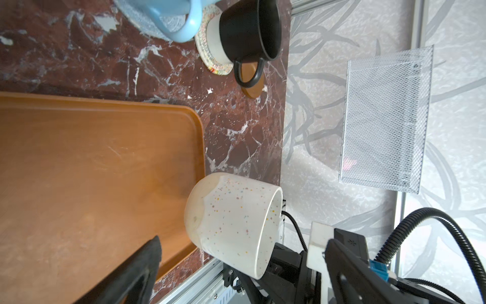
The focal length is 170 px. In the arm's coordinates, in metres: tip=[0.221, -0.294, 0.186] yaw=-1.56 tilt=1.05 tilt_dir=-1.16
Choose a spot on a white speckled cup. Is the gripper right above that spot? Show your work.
White speckled cup: pixel (233, 207)
Where the gripper would land: (103, 191)
Error right in the image ~ 0.058 m
Error up in the image ~ -0.010 m
Image right, in the arm's axes = (cos(yaw), sin(yaw)) = (cos(-1.56), sin(-1.56)) = (0.011, -1.000)
Image up, in the arm's axes = (-sin(yaw), cos(yaw)) = (1.000, 0.011)
Move = error right * image right + error up * image up = 0.058 * (0.011, -1.000) + (-0.010) * (1.000, 0.011) = (-0.009, -0.058) m
Target = tip + move = (0.221, -0.294) + (-0.009, -0.058) = (0.212, -0.352) m
Distance to move = sqrt((-0.009)**2 + (-0.058)**2) = 0.059 m
Lined up (within 0.02 m)? 0.059 >= 0.02, so no
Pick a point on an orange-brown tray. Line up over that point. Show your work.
Orange-brown tray: pixel (102, 164)
Where the gripper would land: (103, 191)
Error right in the image ~ 0.000 m
Error up in the image ~ 0.027 m
Image right, in the arm's axes = (cos(yaw), sin(yaw)) = (cos(-1.56), sin(-1.56)) = (0.011, -1.000)
Image up, in the arm's axes = (-sin(yaw), cos(yaw)) = (1.000, 0.011)
Move = error right * image right + error up * image up = 0.000 * (0.011, -1.000) + 0.027 * (1.000, 0.011) = (0.027, 0.000) m
Target = tip + move = (0.221, -0.294) + (0.027, 0.000) = (0.248, -0.294) m
Distance to move = sqrt(0.027**2 + 0.000**2) = 0.027 m
Already lined up (within 0.02 m)? 0.027 >= 0.02, so no
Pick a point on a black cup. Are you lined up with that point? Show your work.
Black cup: pixel (250, 26)
Where the gripper would land: (103, 191)
Error right in the image ~ 0.151 m
Error up in the image ~ 0.193 m
Image right, in the arm's axes = (cos(yaw), sin(yaw)) = (cos(-1.56), sin(-1.56)) = (0.011, -1.000)
Image up, in the arm's axes = (-sin(yaw), cos(yaw)) = (1.000, 0.011)
Move = error right * image right + error up * image up = 0.151 * (0.011, -1.000) + 0.193 * (1.000, 0.011) = (0.195, -0.149) m
Target = tip + move = (0.221, -0.294) + (0.195, -0.149) = (0.416, -0.443) m
Distance to move = sqrt(0.195**2 + (-0.149)**2) = 0.245 m
Lined up (within 0.02 m)? 0.245 >= 0.02, so no
